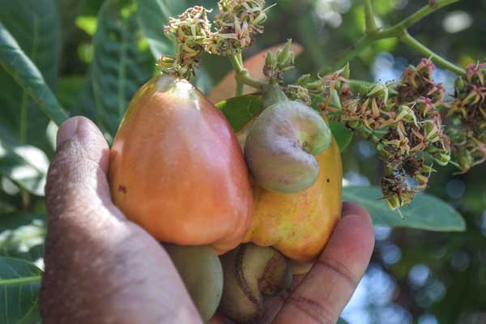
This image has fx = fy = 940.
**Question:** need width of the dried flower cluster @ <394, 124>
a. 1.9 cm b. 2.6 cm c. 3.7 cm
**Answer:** c. 3.7 cm

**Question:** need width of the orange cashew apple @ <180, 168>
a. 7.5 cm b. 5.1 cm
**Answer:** b. 5.1 cm

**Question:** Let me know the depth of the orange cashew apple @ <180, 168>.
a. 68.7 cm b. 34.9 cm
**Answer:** b. 34.9 cm

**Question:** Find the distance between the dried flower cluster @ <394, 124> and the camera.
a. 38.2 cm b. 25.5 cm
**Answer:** a. 38.2 cm

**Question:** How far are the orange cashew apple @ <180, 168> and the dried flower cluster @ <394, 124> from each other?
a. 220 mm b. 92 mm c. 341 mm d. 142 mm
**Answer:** b. 92 mm

